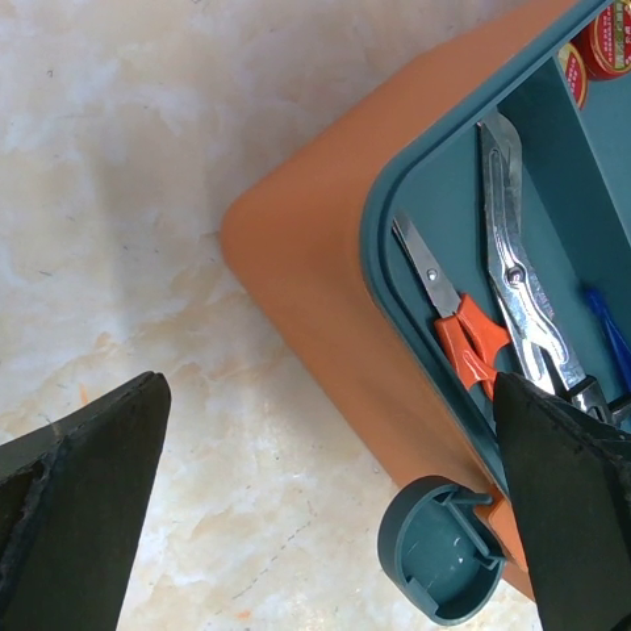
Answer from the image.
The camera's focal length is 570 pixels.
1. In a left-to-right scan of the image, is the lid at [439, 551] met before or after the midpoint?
After
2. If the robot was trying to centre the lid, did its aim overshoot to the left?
Yes
